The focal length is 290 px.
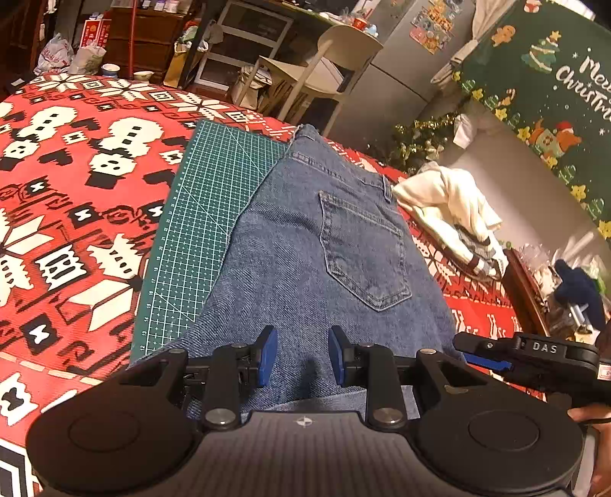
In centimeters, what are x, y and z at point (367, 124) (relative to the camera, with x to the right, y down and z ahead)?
(40.1, -91.2, 163.1)

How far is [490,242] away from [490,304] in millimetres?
110

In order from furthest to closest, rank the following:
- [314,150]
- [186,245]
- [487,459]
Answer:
[314,150]
[186,245]
[487,459]

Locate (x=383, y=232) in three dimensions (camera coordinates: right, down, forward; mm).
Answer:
(89, -39, 311)

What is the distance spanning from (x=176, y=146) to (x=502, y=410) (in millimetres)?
346

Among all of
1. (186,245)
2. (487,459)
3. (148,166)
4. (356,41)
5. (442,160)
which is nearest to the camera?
(487,459)

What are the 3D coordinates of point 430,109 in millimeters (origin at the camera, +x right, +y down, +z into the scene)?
(806, -1011, 1493)

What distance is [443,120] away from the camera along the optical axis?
135.3cm

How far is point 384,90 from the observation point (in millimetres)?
1440

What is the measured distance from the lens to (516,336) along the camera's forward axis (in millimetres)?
183

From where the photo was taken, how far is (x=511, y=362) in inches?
7.45

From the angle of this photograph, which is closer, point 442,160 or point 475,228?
point 475,228

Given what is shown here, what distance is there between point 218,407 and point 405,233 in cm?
32.7

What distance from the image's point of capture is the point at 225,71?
59.55 inches

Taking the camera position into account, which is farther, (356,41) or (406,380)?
(356,41)

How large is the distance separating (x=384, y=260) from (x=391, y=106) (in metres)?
1.656

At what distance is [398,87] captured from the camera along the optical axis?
1420 mm

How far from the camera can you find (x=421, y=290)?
11.64 inches

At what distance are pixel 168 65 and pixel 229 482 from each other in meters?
1.912

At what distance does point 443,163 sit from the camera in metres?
1.477

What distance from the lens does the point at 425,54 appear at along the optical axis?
122.5cm

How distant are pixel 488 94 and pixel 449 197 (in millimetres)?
1156

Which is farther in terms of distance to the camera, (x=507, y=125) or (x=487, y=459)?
(x=507, y=125)
